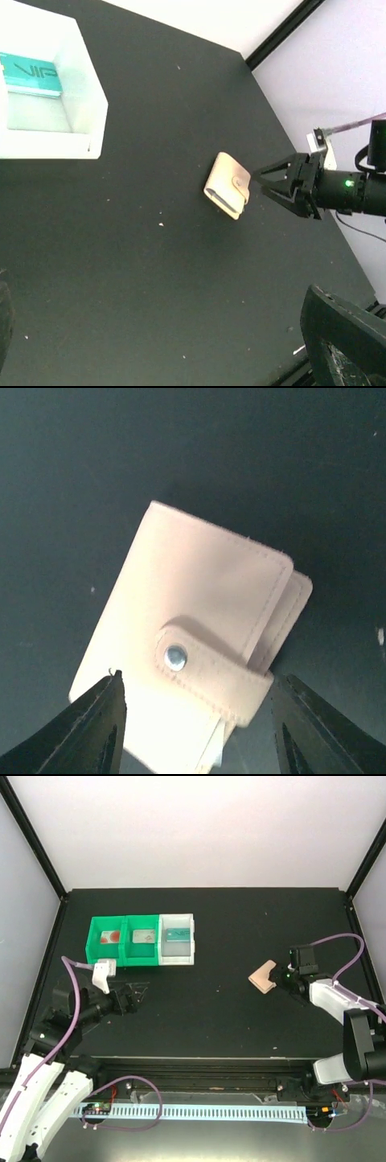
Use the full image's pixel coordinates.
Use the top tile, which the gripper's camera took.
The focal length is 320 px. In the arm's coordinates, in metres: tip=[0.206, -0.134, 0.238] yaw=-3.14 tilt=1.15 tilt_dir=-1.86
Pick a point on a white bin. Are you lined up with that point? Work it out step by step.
White bin: pixel (87, 84)
Going straight down, the gripper lands at: (4, 372)
Error right in the image ≈ -0.002 m
Error up in the image ≈ 0.295 m
Image right, in the arm's axes = (cos(yaw), sin(yaw)) = (cos(-3.14), sin(-3.14)) = (-1.000, -0.002)
Image up, in the arm's axes = (-sin(yaw), cos(yaw)) = (0.002, -1.000)
Move = error right × image right + error up × image up = -0.002 × (-1.000, -0.002) + 0.295 × (0.002, -1.000) = (0.003, -0.295) m
New position = tip + move = (0.206, -0.134) + (0.003, -0.295) = (0.209, -0.429) m
Length of the move = √(0.003² + (-0.295)²) = 0.295 m
Lined up (within 0.02 m)? 0.295 ≥ 0.02, so no
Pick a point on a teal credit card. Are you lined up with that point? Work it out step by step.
Teal credit card: pixel (29, 75)
Going straight down, the gripper lands at: (4, 372)
Error right in the image ≈ -0.065 m (measured parallel to the ground, though from here the point appears right of the landing spot)
Error up in the image ≈ 0.330 m
Image right, in the arm's axes = (cos(yaw), sin(yaw)) = (cos(-3.14), sin(-3.14)) = (-1.000, -0.002)
Image up, in the arm's axes = (-sin(yaw), cos(yaw)) = (0.002, -1.000)
Move = error right × image right + error up × image up = -0.065 × (-1.000, -0.002) + 0.330 × (0.002, -1.000) = (0.066, -0.330) m
New position = tip + move = (0.206, -0.134) + (0.066, -0.330) = (0.272, -0.464) m
Length of the move = √(0.066² + (-0.330)²) = 0.337 m
Lined up (within 0.02 m)? 0.337 ≥ 0.02, so no
